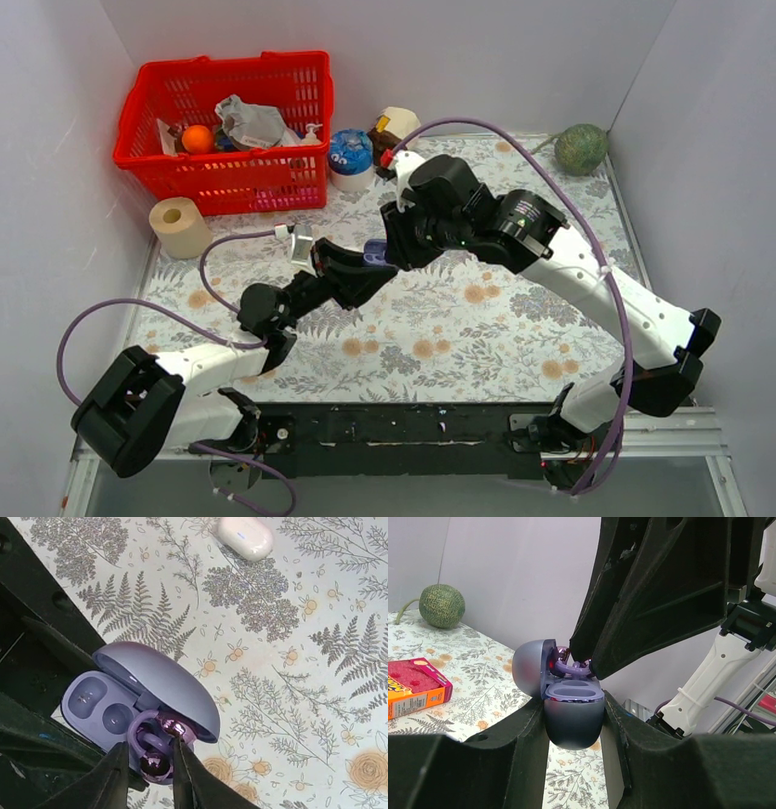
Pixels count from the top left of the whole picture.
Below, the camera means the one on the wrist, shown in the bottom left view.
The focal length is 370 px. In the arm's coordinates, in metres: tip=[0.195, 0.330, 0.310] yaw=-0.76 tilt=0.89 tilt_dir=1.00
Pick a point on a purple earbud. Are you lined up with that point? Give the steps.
Purple earbud: pixel (157, 755)
Going straight down, the gripper lands at: (153, 748)
Offset right in the image ~ 0.001 m
Offset up in the image ~ -0.003 m
Image right, in the arm's axes = (cos(yaw), sin(yaw)) = (cos(-0.76), sin(-0.76)) = (0.725, -0.689)
Image up, in the arm's axes = (-sin(yaw), cos(yaw)) = (0.689, 0.725)
Move = offset right * image right + offset up * image up = 0.001 * (0.725, -0.689) + (-0.003) * (0.689, 0.725) = (-0.001, -0.003) m
New position = tip + move = (0.195, 0.330) + (-0.001, -0.003) = (0.194, 0.327) m
Length of the move = sqrt((-0.001)**2 + (-0.003)**2) = 0.003 m
Lined up (within 0.02 m)? 0.003 < 0.02, so yes
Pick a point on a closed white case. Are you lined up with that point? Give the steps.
Closed white case: pixel (244, 533)
Going straight down, the gripper lands at: (153, 748)
Offset right in the image ~ 0.043 m
Offset up in the image ~ 0.203 m
Image right, in the arm's axes = (cos(yaw), sin(yaw)) = (cos(-0.76), sin(-0.76)) = (0.725, -0.689)
Image up, in the arm's axes = (-sin(yaw), cos(yaw)) = (0.689, 0.725)
Move = offset right * image right + offset up * image up = 0.043 * (0.725, -0.689) + 0.203 * (0.689, 0.725) = (0.171, 0.118) m
New position = tip + move = (0.195, 0.330) + (0.171, 0.118) = (0.366, 0.448) m
Length of the move = sqrt(0.171**2 + 0.118**2) = 0.208 m
Lined up (within 0.02 m)? 0.208 >= 0.02, so no
